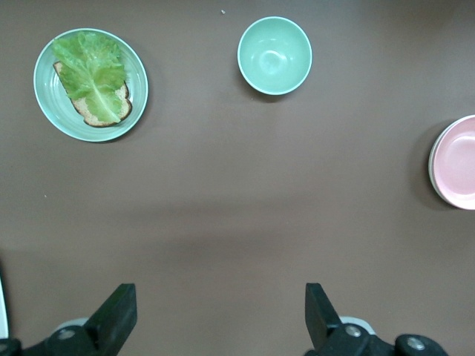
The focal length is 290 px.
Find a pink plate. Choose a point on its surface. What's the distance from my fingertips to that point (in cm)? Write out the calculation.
Where the fingertips would meet: pixel (221, 289), depth ≈ 16.4 cm
Pink plate: pixel (454, 162), depth ≈ 61.4 cm
Forward = object depth - fingertip depth = 61.4 - 16.4 = 45.0 cm
Right of the fingertips ≈ 47.3 cm
Down from the fingertips ≈ -10.3 cm
Distance = √(forward² + right² + down²) = √(45.0² + 47.3² + (-10.3)²) = 66.1 cm
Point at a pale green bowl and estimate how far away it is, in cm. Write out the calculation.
Position in the image: (274, 55)
Edge pixels: (274, 16), (274, 95)
Apparent size = 95 - 16 = 79 px
Physical size ≈ 14.0 cm
Depth = focal length · physical size / apparent size = 290 · 14.0 / 79 = 51.4 cm
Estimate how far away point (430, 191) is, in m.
0.63
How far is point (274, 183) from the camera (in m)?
0.59
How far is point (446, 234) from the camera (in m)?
0.64
